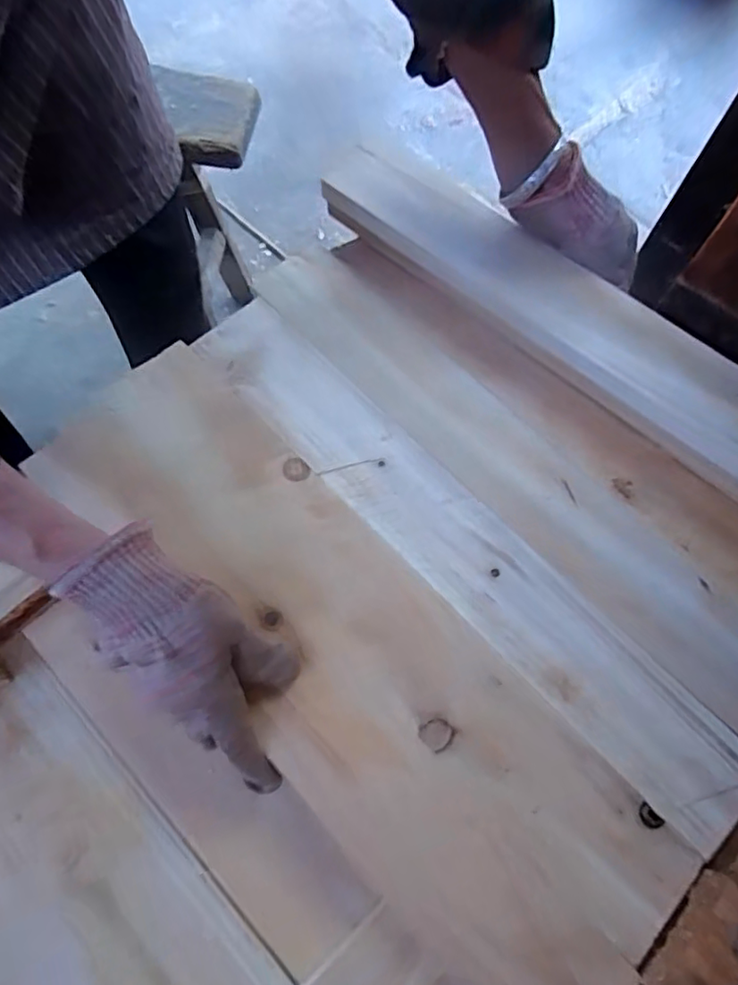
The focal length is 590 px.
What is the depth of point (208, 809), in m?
0.37
